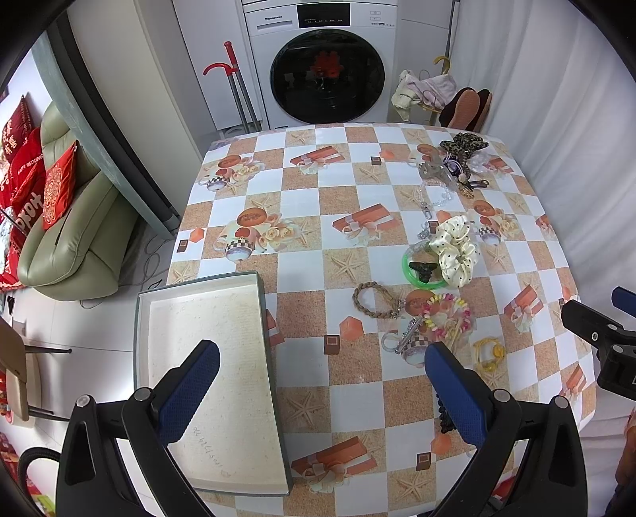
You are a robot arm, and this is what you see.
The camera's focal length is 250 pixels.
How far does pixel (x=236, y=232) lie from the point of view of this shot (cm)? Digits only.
38.4
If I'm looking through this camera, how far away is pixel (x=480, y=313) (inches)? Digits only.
11.9
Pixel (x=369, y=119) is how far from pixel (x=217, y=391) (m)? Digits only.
1.197
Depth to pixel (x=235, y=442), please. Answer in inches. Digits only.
9.6
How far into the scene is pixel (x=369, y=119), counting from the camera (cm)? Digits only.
99.4
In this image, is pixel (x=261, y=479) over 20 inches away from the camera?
No
